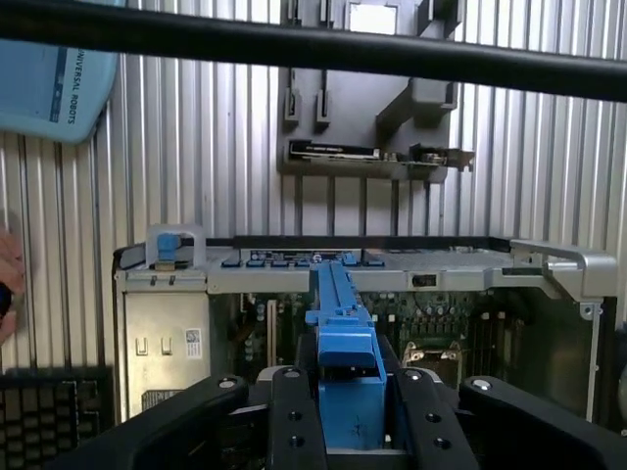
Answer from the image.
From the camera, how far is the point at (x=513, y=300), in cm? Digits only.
45.7

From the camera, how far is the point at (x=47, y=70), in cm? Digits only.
41.0

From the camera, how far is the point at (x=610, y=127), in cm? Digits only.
48.8

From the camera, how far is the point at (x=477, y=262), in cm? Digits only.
36.0

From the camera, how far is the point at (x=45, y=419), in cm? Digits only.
44.2

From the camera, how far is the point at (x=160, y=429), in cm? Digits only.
8.2

